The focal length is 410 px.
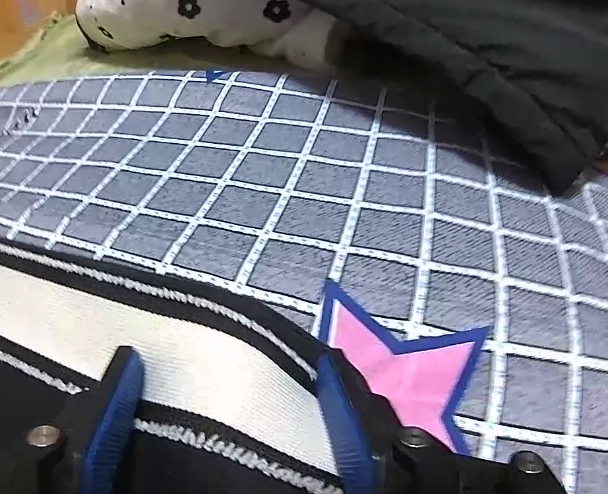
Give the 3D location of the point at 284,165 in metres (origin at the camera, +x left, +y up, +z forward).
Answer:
(0.012, 0.054, 0.268)

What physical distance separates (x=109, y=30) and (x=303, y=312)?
1.562 feet

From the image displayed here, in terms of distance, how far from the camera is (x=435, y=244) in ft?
0.70

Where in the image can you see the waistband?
(158,328)

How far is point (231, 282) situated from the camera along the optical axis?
19.7cm

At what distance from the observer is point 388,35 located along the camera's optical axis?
0.813 feet

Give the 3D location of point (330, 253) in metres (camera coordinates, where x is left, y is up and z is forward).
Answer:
(-0.013, -0.003, 0.210)

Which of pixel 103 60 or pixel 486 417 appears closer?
pixel 486 417

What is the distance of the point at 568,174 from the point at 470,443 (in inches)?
7.64

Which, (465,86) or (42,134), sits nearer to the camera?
(465,86)

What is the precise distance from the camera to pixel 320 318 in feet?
0.60

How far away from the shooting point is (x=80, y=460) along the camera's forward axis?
62 mm

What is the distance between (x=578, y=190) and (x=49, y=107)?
1.604ft

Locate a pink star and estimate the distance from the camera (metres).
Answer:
(409, 368), 0.164 metres

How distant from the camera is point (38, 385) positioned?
0.12m

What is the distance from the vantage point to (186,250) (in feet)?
0.70

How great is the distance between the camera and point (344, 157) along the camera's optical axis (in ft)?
0.89

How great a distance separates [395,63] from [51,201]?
32.5 cm

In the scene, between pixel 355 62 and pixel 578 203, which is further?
pixel 355 62
